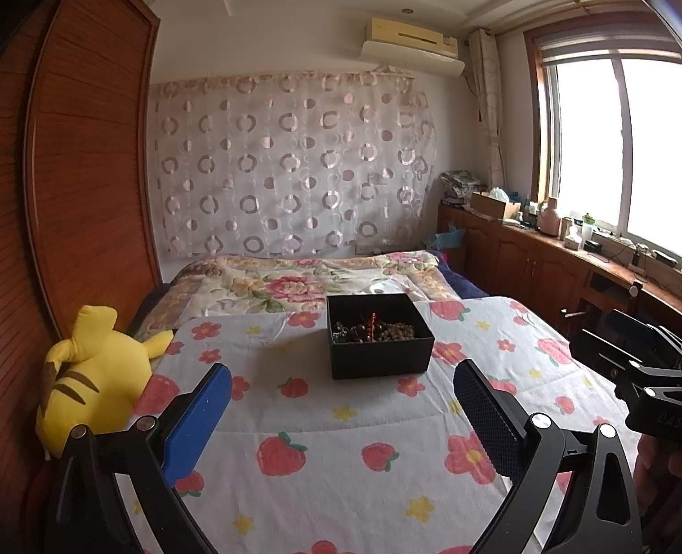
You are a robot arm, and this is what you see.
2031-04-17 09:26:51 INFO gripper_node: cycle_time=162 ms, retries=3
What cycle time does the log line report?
The log line reports a cycle time of 162 ms.
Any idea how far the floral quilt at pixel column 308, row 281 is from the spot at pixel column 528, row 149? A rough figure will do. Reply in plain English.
The floral quilt at pixel column 308, row 281 and the spot at pixel column 528, row 149 are 1.9 meters apart.
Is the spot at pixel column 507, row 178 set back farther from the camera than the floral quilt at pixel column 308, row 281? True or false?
true
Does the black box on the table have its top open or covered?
Open at the top
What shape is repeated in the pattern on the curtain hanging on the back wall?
Circles
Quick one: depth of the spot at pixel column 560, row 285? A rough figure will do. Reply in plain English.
The spot at pixel column 560, row 285 is at a depth of 1.1 meters.
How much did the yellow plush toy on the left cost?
I can't tell the toy's price from a photo.
